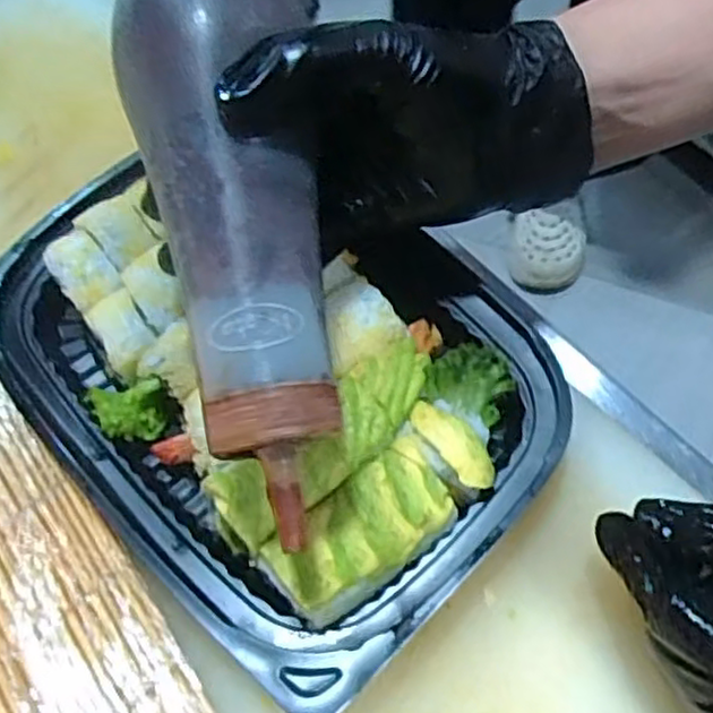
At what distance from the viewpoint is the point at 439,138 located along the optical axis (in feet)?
0.935

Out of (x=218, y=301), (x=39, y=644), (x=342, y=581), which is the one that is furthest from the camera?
(x=39, y=644)

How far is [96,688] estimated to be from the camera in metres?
0.305

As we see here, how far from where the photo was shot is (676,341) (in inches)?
50.27

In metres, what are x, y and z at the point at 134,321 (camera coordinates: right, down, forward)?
(-0.095, -0.015, 0.333)

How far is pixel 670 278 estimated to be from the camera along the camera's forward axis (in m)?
1.285

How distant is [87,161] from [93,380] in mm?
138

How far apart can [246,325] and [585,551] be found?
0.586ft

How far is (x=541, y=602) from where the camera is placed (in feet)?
1.033

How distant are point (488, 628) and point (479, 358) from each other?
107mm

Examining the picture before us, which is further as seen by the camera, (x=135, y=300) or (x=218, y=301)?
(x=135, y=300)

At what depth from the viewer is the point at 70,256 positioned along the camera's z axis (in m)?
0.344

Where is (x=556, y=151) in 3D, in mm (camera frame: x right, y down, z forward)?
(77, -79, 299)

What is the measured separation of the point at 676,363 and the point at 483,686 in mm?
1078

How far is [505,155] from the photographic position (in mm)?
296

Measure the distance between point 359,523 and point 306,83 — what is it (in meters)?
0.156

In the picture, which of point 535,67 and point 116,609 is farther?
point 116,609

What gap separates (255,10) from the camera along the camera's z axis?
25.0 centimetres

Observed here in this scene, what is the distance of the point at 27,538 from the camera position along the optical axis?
0.328 meters

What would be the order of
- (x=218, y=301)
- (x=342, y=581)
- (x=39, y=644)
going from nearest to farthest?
1. (x=218, y=301)
2. (x=342, y=581)
3. (x=39, y=644)

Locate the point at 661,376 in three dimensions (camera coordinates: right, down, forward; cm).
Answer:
(49.3, 3.2, 126.2)

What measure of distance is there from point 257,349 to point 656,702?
205mm

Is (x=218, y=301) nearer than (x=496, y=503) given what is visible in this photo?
Yes
